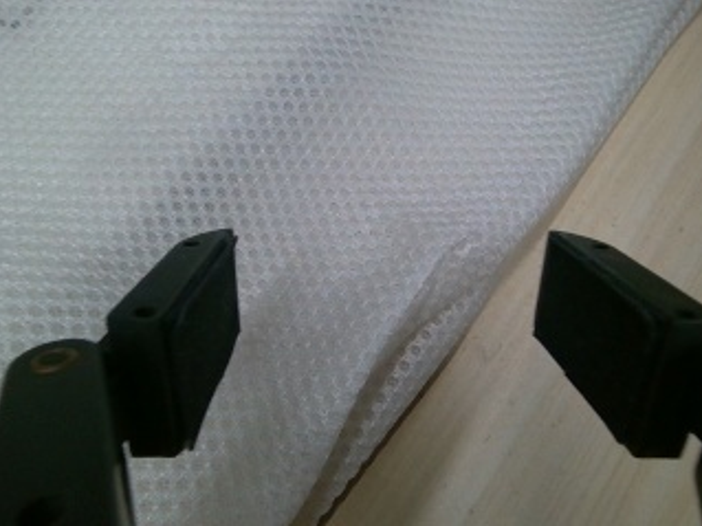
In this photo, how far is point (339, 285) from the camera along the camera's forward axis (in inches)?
5.21

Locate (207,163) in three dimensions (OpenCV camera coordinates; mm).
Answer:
(-41, -28, 138)

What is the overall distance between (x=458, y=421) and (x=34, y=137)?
0.470 ft

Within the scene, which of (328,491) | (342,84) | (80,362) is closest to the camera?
(80,362)

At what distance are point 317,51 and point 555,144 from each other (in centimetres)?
7.8

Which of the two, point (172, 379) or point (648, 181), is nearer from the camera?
point (172, 379)

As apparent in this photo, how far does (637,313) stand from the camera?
71 mm

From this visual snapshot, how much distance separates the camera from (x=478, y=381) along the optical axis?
132mm

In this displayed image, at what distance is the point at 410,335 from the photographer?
130 mm

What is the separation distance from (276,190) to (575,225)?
0.090 meters

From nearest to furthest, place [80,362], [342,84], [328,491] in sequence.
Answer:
1. [80,362]
2. [328,491]
3. [342,84]

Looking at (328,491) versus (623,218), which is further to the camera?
(623,218)

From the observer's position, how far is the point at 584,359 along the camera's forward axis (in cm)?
8.5

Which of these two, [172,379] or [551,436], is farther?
[551,436]

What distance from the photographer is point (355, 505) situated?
124 millimetres

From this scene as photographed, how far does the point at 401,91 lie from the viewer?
14.6 cm

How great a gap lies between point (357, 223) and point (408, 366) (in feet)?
0.138

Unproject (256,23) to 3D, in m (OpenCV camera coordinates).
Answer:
(-0.029, -0.074, 0.147)

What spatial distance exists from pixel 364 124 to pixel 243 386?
82 millimetres

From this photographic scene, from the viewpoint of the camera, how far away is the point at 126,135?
5.43 inches

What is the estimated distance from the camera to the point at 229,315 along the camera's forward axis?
3.78 inches

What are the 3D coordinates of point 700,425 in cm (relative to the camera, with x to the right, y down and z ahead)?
(5.1, 2.4, 6.8)
